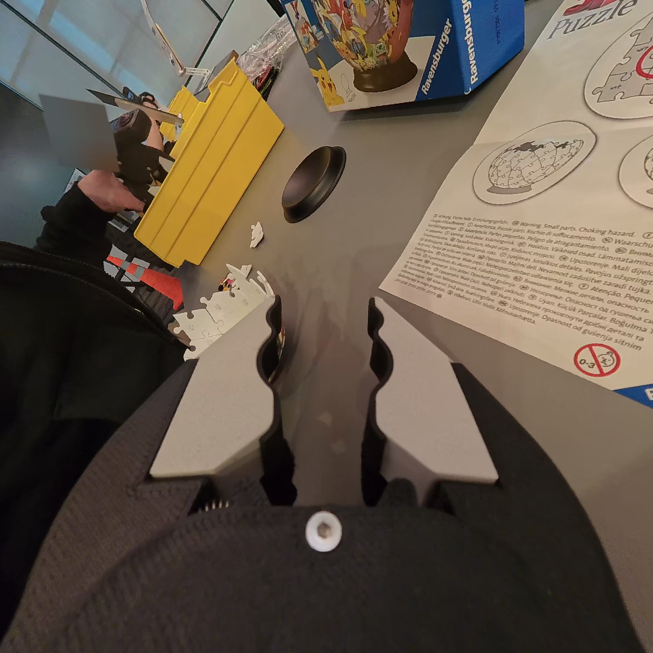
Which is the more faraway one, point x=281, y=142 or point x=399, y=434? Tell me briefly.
Between point x=281, y=142 and point x=399, y=434, the one lying at greater depth is point x=281, y=142.
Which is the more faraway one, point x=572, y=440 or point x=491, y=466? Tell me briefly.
Between point x=572, y=440 and point x=491, y=466, the one lying at greater depth is point x=572, y=440.
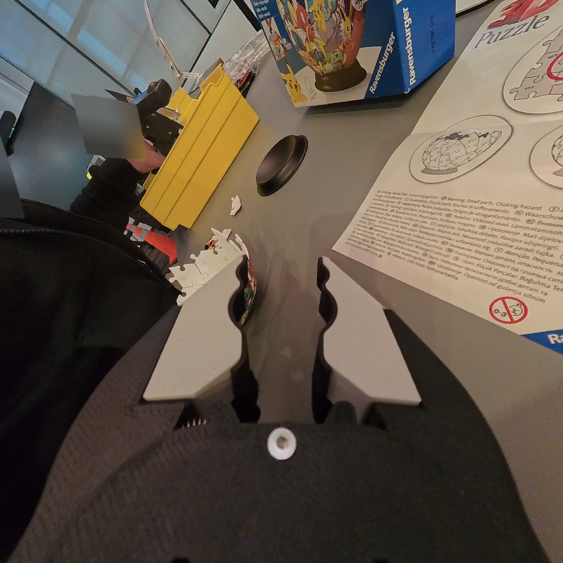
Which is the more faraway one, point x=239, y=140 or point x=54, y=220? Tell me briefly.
Between point x=239, y=140 and point x=54, y=220, the one lying at greater depth is point x=239, y=140.
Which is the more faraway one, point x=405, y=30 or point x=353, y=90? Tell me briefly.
Between point x=405, y=30 and point x=353, y=90, the one lying at greater depth is point x=353, y=90.
